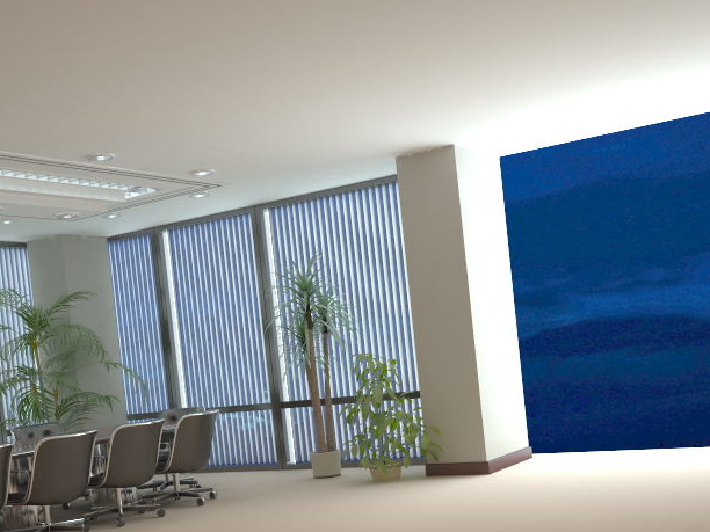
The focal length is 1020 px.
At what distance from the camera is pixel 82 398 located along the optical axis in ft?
36.6

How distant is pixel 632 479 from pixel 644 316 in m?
27.6

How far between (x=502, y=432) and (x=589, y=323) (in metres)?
26.1

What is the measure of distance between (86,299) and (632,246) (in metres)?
26.5

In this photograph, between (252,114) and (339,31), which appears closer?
(339,31)

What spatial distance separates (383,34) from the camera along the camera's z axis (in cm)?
611

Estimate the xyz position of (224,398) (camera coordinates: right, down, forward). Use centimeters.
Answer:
(-155, 157, 1205)

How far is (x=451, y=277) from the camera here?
9622 mm

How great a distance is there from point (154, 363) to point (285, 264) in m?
2.31

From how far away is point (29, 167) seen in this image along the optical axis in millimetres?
8336

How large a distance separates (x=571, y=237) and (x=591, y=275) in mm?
1444

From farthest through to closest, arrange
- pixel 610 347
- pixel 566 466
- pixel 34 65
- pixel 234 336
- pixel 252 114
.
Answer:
pixel 610 347 > pixel 234 336 > pixel 566 466 > pixel 252 114 > pixel 34 65

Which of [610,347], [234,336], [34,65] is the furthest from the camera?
[610,347]

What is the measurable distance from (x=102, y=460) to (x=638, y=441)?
1105 inches

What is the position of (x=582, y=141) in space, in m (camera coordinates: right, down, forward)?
(7.53, -4.05, 35.64)

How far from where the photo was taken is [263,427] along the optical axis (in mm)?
11827

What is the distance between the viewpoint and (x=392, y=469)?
9.61 meters

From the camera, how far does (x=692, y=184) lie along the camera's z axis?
34.9 metres

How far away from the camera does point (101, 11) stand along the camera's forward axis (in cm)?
511

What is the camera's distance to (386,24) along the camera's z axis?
5.95 meters

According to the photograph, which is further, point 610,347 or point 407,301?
point 610,347

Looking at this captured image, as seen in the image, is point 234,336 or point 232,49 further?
point 234,336

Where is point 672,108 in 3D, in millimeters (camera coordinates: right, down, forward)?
(2707, -1327, 9296)
